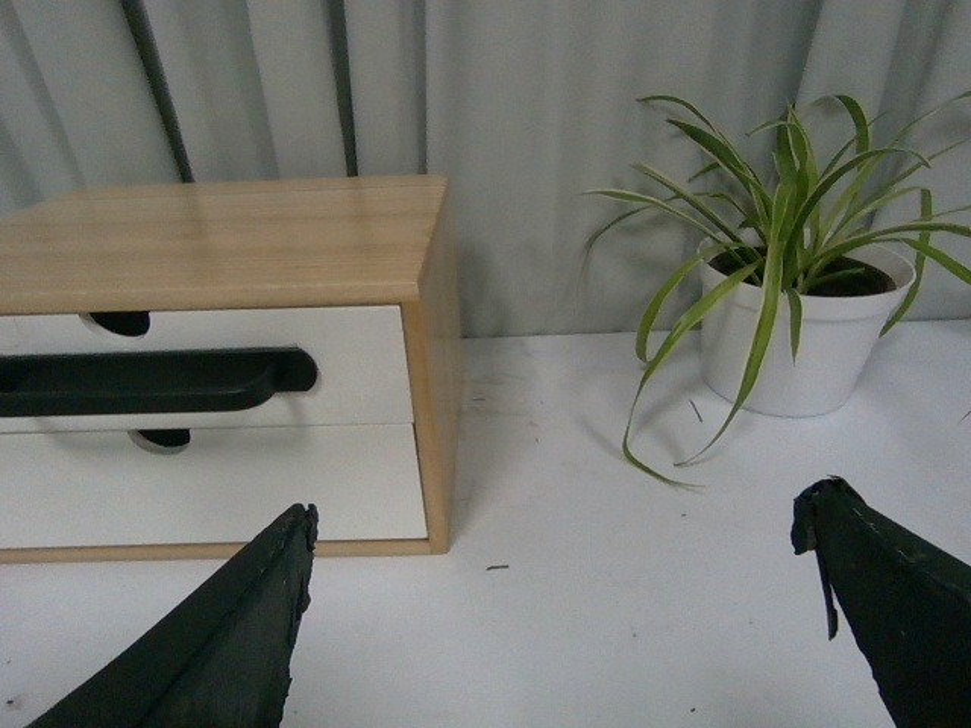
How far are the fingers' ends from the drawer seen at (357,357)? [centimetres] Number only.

25.7

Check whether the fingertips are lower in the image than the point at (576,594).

no

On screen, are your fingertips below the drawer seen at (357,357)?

yes

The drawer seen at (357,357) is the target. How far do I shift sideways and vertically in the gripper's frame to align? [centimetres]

8.2 to the left; 9.5 down

